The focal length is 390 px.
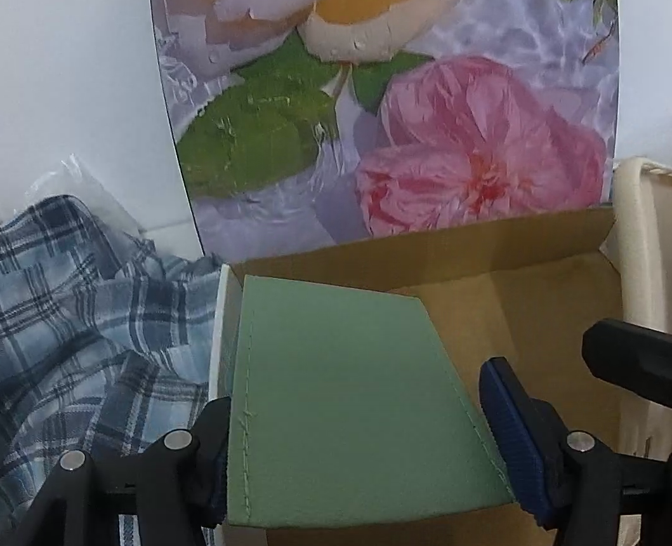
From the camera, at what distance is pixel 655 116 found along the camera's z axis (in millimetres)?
271

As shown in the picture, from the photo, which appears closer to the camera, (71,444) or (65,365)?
(71,444)

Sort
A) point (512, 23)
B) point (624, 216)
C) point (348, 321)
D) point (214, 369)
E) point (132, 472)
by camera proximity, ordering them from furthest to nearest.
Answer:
point (512, 23) → point (214, 369) → point (348, 321) → point (624, 216) → point (132, 472)

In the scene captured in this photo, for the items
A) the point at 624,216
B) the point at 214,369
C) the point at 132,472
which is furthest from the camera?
the point at 214,369

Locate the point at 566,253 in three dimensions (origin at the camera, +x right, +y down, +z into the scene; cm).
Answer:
(14.3, -1.1, 21.2)

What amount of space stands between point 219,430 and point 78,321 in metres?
0.178

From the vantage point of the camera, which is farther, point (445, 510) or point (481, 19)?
point (481, 19)

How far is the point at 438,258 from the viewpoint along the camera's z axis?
20.3 centimetres

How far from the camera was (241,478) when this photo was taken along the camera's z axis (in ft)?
0.235

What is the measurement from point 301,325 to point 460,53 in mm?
177

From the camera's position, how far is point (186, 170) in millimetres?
225

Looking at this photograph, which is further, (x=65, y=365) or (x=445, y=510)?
(x=65, y=365)

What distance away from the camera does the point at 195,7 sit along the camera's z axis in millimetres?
174

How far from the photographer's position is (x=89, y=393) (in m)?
0.182

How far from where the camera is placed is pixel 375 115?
8.22 inches

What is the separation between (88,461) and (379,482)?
2.52 inches

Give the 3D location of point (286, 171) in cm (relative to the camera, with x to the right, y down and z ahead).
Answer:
(-3.0, -6.0, 22.7)

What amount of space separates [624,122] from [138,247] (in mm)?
437

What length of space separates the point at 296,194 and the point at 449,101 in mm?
107

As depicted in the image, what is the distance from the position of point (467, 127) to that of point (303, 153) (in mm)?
99

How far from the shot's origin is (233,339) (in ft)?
0.558

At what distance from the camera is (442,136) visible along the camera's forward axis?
0.704 feet

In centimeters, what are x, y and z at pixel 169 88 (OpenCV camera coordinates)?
(-10.2, -10.7, 19.8)
